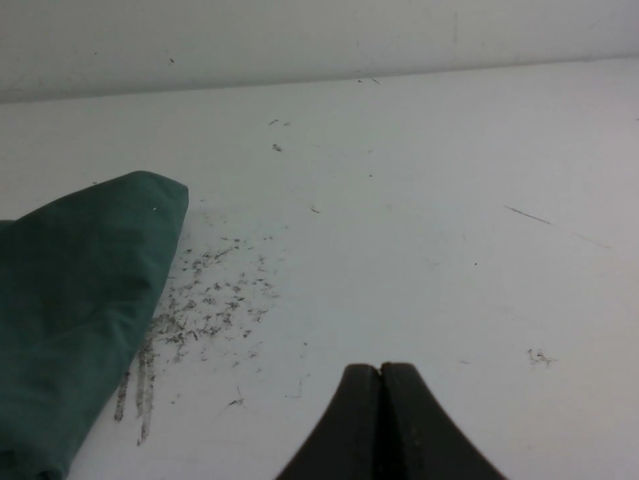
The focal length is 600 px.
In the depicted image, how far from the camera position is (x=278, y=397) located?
12.40 inches

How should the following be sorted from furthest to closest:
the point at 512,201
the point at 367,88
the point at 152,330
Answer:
1. the point at 367,88
2. the point at 512,201
3. the point at 152,330

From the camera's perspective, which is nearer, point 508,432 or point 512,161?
point 508,432

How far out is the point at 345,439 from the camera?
86 millimetres

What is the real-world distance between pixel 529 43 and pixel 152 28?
1.470ft

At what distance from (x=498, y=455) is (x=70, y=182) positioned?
435 millimetres

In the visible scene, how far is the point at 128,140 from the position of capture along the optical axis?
62.5 centimetres

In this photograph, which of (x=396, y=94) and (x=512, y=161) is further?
(x=396, y=94)

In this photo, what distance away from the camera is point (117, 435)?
30.7 centimetres

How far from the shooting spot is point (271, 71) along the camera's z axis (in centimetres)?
75.1

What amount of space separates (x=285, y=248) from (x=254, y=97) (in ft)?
1.085

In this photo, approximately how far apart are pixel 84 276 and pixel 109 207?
0.048 meters

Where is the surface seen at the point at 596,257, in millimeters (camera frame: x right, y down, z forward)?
(183, 12, 390)

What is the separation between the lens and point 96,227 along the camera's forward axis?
383 millimetres

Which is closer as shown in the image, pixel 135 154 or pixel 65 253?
pixel 65 253

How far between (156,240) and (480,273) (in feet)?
0.687

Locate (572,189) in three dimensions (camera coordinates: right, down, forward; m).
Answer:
(0.200, -0.040, 0.468)

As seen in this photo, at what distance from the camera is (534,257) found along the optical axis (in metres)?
0.397

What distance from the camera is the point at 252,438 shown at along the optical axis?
295mm

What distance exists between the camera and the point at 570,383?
30.3cm

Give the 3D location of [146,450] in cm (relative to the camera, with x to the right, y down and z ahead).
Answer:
(-8.3, 10.1, 29.7)

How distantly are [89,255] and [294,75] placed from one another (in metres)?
0.446

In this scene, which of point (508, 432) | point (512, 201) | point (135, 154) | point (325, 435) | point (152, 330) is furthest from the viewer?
point (135, 154)
